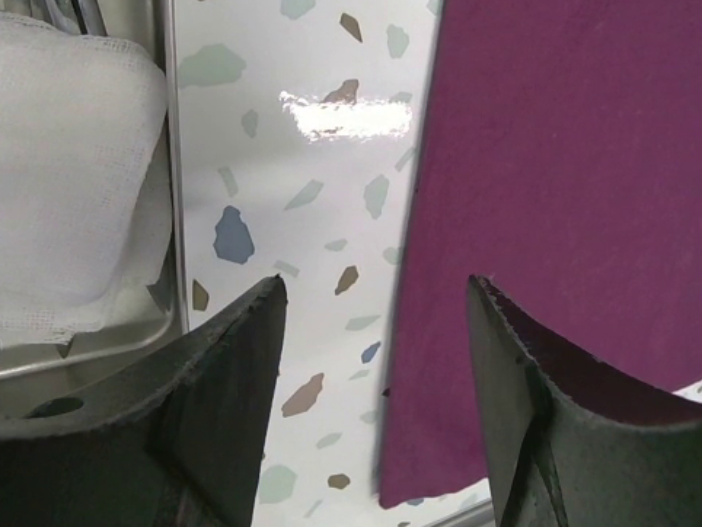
Relative to the spare gauze seen at [35, 185], is the camera's pointing error a rightward one? yes
To move the spare gauze seen at [35, 185] farther from the middle of the picture, which way would it have to go, right or left? left
